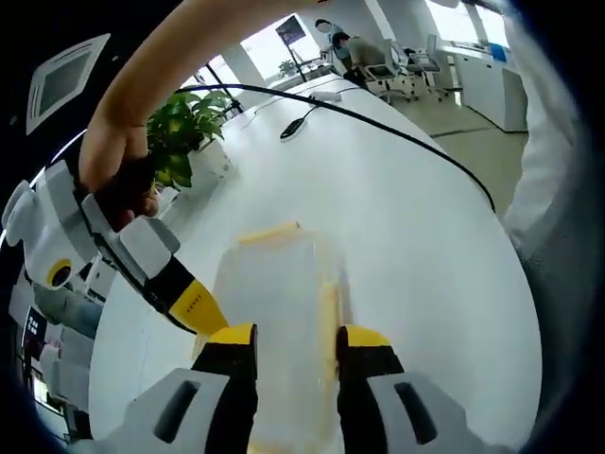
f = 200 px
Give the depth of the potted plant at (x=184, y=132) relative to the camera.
37.8 cm
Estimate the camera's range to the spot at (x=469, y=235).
15.8 cm
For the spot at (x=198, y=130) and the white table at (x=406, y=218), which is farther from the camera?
The spot at (x=198, y=130)
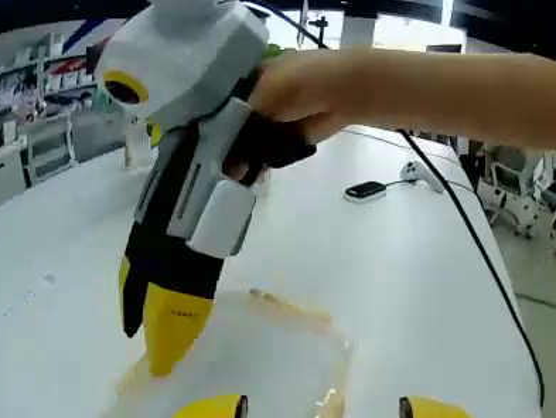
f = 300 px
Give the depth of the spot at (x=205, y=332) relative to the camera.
27.1 cm
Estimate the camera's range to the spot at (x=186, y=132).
16.4 cm
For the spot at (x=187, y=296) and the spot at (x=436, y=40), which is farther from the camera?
The spot at (x=436, y=40)
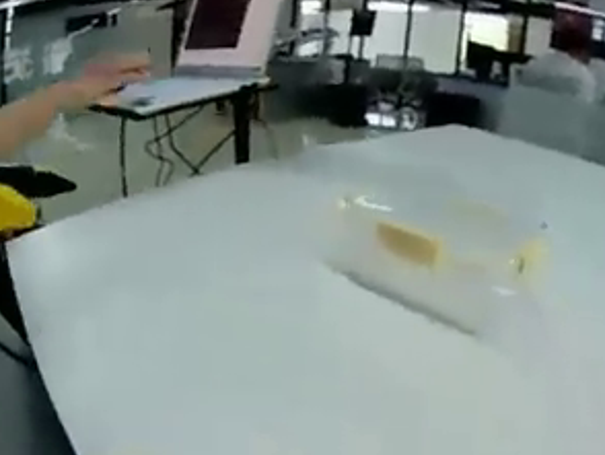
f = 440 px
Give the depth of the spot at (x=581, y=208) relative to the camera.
61.2 cm
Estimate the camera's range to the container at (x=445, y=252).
32.0 cm
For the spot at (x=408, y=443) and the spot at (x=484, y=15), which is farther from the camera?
The spot at (x=484, y=15)
